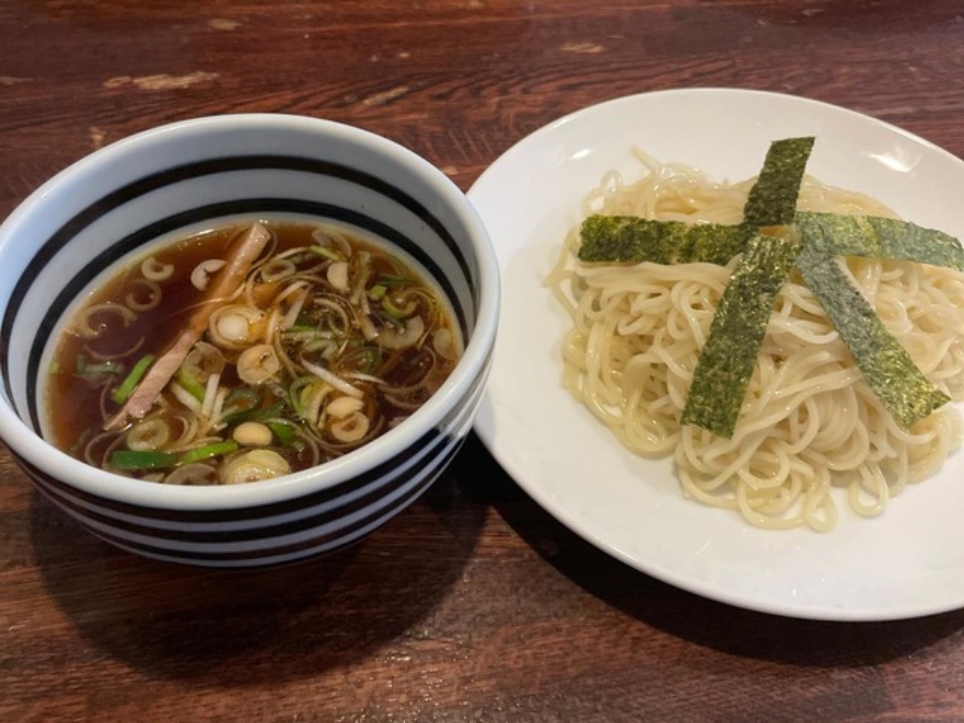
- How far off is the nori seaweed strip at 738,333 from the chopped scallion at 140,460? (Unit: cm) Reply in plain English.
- The nori seaweed strip at 738,333 lies at a distance from the chopped scallion at 140,460 of about 19.5 centimeters.
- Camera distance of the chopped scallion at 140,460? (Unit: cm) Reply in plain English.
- From the viewpoint of this photo, the chopped scallion at 140,460 is 31.2 centimeters away.
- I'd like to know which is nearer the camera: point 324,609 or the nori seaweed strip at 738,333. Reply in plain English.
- In this photo, of point 324,609 and the nori seaweed strip at 738,333, the one closer to the camera is point 324,609.
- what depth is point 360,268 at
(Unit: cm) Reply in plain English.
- The range from the camera to point 360,268 is 35.5 centimeters.
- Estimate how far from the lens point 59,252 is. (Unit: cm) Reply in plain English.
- Point 59,252 is at a depth of 32.0 centimeters.
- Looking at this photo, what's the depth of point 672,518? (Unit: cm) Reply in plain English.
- Point 672,518 has a depth from the camera of 35.9 centimeters.
